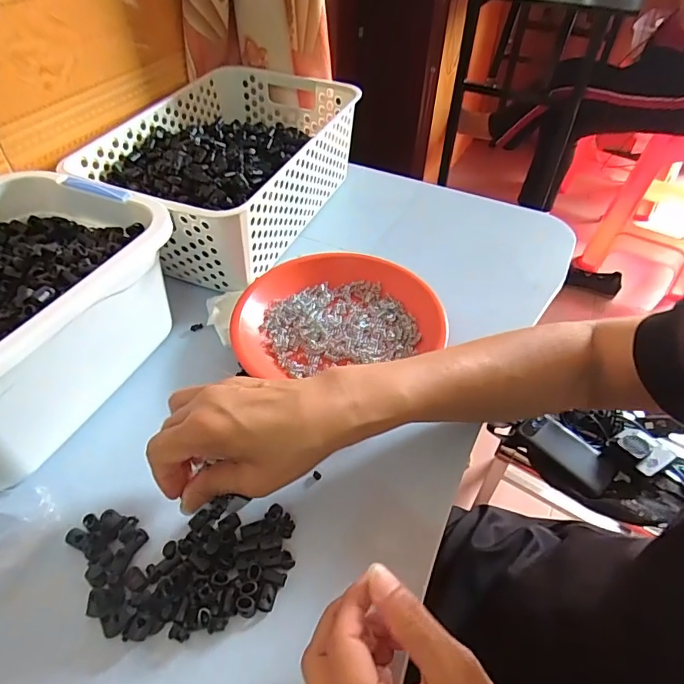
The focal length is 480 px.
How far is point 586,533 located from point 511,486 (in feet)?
1.751

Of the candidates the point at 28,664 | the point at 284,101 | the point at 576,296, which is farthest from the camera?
the point at 576,296

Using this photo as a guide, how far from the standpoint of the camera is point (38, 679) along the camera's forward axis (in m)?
0.270

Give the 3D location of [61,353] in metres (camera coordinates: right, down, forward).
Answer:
(-0.199, 0.008, 0.340)

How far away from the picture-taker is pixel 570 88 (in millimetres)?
1307

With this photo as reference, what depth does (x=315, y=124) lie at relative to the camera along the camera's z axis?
0.628 metres

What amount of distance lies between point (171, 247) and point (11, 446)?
0.223 meters

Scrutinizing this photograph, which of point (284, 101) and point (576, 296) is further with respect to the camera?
point (576, 296)

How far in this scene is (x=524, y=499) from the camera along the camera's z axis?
0.962 m

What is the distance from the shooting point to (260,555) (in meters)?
0.319

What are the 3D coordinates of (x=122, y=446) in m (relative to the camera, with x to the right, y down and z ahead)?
(-0.183, 0.088, 0.399)

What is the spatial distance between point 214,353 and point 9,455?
0.573 feet

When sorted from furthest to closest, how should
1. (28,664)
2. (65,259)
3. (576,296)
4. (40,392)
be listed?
(576,296)
(65,259)
(40,392)
(28,664)

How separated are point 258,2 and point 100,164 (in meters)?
0.288

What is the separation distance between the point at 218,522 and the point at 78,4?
1.576ft

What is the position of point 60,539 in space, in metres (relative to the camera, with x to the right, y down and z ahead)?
(-0.189, 0.133, 0.322)

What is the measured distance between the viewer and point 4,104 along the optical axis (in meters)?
0.420

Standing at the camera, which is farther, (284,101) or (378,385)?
(284,101)

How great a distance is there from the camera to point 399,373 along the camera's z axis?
1.079 feet

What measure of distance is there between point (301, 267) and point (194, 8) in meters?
0.323

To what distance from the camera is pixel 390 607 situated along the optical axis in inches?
9.67

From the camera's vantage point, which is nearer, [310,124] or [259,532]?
[259,532]

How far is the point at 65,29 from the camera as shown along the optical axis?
443 mm
